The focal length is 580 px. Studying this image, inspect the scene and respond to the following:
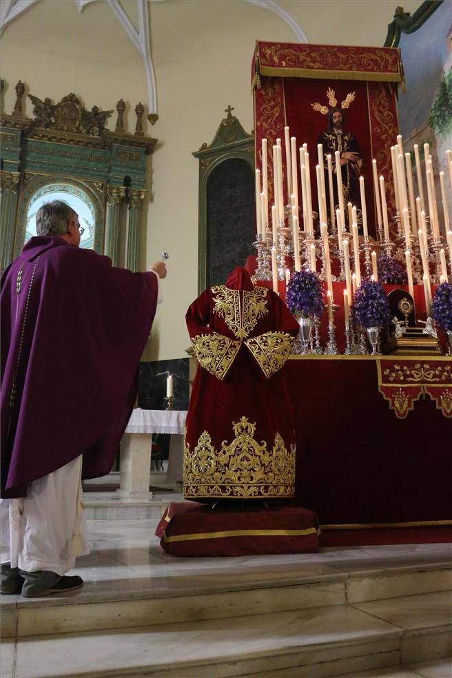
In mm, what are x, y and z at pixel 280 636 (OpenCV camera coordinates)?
(190, 1047, 2049)

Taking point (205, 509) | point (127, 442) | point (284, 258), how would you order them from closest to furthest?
1. point (205, 509)
2. point (284, 258)
3. point (127, 442)

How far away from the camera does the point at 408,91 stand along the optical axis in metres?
7.64

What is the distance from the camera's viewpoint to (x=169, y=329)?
10.1 m

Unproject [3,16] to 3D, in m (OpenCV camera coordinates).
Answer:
(-4.11, -5.97, 10.77)

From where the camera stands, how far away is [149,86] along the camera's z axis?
11227 mm

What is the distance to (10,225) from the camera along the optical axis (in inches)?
401

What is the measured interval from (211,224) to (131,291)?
8.02 m

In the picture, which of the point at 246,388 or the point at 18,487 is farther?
the point at 246,388

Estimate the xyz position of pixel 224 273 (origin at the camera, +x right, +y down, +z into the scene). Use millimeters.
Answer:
(-18, -1127, 10078)

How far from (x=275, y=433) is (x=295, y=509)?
16.8 inches

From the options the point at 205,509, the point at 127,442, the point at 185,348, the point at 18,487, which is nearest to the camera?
the point at 18,487

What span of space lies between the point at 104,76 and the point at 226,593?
11.1 m

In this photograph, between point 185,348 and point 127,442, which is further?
point 185,348

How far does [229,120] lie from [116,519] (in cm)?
795

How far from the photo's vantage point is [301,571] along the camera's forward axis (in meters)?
2.55

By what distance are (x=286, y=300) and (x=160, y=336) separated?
6313 millimetres

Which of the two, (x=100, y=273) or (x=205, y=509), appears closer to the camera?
(x=100, y=273)

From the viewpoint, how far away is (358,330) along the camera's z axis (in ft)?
13.5

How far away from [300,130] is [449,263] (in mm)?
2105

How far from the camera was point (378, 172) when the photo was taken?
5.82 meters

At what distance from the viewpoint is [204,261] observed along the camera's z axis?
10172 mm

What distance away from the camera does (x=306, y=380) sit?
3.69 m
